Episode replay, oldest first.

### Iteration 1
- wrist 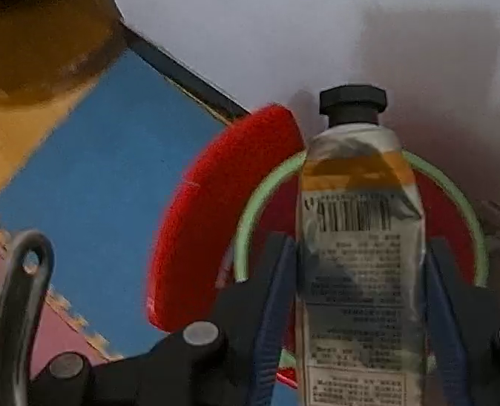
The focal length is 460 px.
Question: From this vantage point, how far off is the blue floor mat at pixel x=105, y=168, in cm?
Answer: 99.0

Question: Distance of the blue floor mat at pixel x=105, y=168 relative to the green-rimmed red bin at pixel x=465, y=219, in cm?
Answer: 78.7

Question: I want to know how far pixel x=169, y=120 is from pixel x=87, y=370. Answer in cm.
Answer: 95.7

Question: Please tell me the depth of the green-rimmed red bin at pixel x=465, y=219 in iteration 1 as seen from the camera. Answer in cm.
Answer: 43.3


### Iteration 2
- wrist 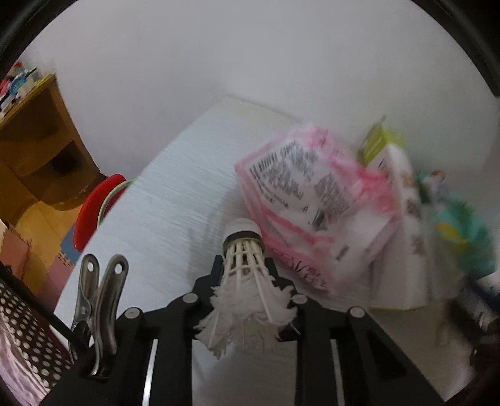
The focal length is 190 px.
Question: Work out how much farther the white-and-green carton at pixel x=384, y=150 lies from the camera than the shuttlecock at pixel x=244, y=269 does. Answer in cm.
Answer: 6.9


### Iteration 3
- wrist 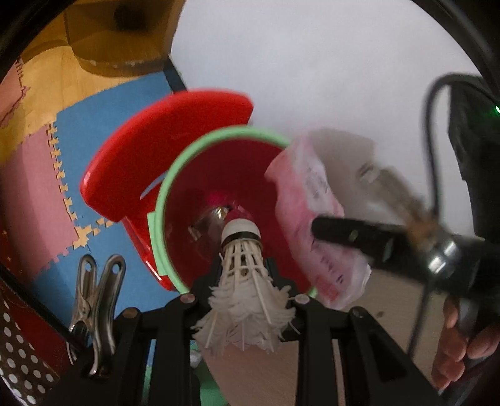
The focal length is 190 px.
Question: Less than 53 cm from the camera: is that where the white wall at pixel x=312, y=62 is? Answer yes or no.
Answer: yes

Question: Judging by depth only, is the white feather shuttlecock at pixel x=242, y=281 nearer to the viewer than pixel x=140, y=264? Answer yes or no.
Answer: yes

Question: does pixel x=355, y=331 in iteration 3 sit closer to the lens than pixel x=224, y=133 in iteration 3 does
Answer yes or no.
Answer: yes

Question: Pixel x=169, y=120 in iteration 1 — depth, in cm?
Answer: 100.3


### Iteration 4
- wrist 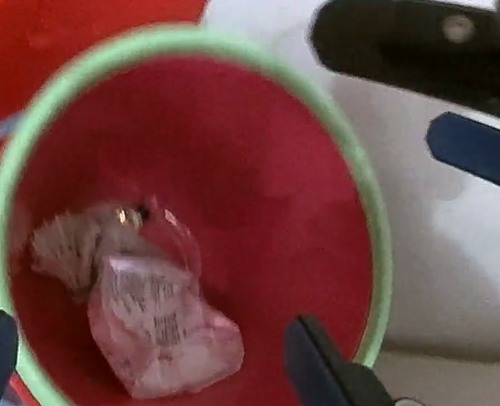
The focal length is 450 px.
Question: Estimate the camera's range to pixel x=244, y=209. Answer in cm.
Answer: 38.8

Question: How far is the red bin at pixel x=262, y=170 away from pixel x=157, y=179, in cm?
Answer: 11.7

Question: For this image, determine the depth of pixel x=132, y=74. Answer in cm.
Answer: 25.6

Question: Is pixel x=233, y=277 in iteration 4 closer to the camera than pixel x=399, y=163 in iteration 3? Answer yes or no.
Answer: no

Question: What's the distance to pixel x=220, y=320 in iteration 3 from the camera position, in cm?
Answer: 7.5

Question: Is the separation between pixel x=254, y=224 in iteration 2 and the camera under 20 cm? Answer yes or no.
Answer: yes

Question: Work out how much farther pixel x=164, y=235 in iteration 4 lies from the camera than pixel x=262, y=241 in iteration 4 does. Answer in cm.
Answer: 6.0

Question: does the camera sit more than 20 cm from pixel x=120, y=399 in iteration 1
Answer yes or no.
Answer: no

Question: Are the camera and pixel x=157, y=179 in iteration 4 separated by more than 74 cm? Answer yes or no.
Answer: no

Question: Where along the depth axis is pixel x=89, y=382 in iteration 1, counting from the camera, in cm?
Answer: 8.1

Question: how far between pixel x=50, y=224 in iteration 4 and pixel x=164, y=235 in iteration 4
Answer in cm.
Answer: 11.5

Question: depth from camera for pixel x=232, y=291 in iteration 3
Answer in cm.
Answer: 9.2

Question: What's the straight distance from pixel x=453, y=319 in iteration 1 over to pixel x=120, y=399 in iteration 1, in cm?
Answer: 7.0

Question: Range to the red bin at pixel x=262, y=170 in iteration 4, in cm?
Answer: 34.9

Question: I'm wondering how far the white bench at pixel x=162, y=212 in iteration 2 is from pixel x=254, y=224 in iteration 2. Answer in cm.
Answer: 8.3

